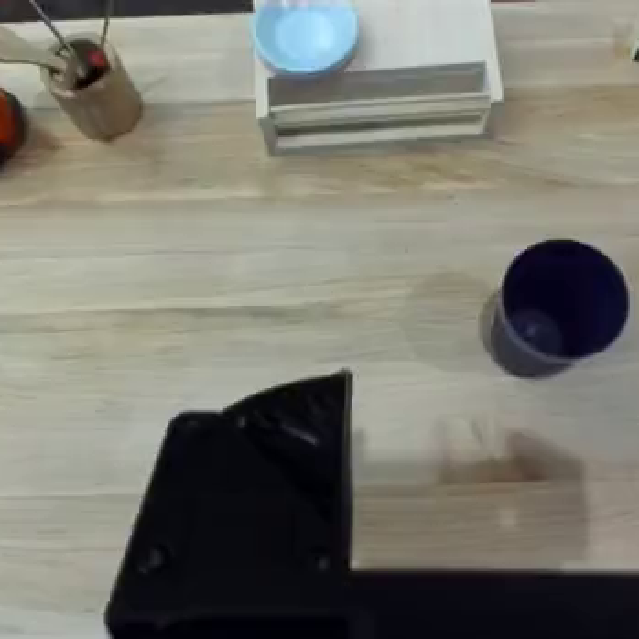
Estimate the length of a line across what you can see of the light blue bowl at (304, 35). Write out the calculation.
Physical size ~ 7.6 cm
Opposite edges: (255, 42), (357, 39)
Size in the image = sqrt((357 - 255)**2 + (42 - 39)**2) = 102 px
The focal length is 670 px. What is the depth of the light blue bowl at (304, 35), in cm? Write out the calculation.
Depth = focal length * physical size / size in the image = 670 * 7.6 / 102 = 49.9 cm
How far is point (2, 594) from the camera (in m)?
0.460
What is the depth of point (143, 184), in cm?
54.3
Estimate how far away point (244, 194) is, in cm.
53.7
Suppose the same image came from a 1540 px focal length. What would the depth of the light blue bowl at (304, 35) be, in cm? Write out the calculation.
Depth = focal length * physical size / size in the image = 1540 * 7.6 / 102 = 114.7 cm
